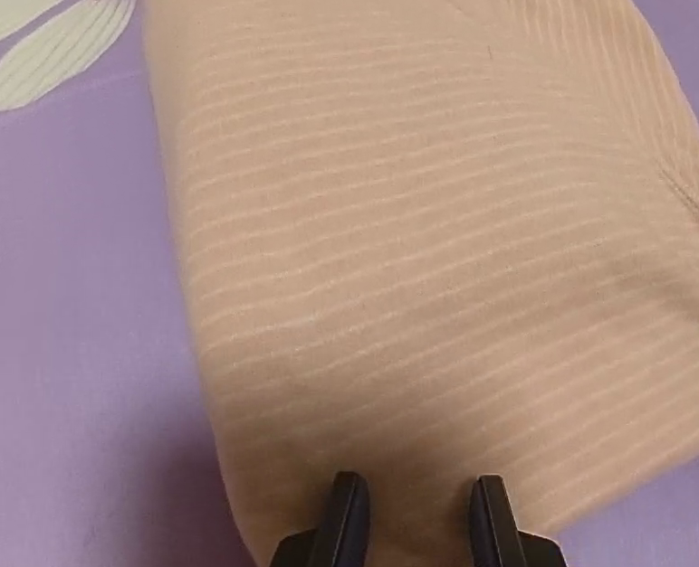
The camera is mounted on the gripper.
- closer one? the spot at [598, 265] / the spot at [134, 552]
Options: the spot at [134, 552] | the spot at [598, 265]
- the spot at [134, 552]
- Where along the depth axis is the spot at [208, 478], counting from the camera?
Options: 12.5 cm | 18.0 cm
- 12.5 cm
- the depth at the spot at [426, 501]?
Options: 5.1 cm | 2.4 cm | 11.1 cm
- 11.1 cm
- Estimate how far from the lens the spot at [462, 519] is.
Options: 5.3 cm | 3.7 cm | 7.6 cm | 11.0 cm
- 11.0 cm
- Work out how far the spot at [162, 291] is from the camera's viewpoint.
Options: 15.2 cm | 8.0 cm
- 15.2 cm
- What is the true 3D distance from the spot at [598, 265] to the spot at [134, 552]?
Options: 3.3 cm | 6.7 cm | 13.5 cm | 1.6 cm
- 13.5 cm
